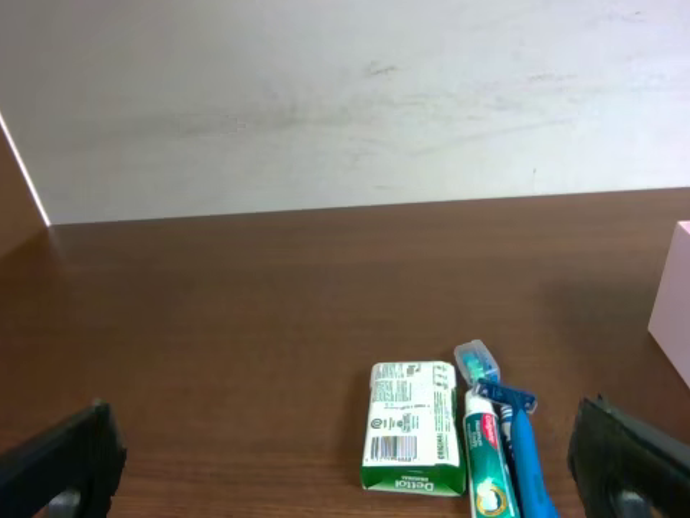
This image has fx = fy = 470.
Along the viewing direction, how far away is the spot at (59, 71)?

0.584 meters

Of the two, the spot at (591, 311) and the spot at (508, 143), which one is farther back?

the spot at (508, 143)

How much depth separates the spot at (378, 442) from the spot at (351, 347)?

0.122 meters

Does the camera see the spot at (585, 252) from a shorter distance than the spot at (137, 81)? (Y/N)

Y

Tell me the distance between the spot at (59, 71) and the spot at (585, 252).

0.654 meters

